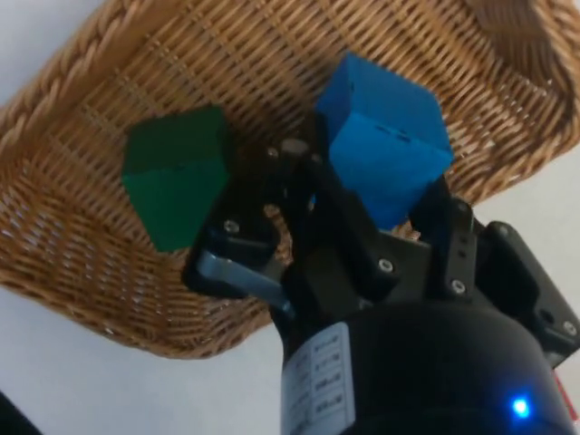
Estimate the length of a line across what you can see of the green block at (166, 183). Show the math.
Physical size ≈ 4.9 cm
Endpoints: (127, 192), (231, 169)
Size in pixels = √((231 - 127)² + (192 - 169)²) = 107 px
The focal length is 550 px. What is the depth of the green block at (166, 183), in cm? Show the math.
Depth = focal length × physical size / size in pixels = 550 × 4.9 / 107 = 25.2 cm
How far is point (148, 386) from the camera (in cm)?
48.3
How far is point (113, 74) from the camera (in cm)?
27.6
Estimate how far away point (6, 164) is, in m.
0.280
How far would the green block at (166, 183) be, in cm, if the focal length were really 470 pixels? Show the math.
Depth = focal length × physical size / size in pixels = 470 × 4.9 / 107 = 21.5 cm
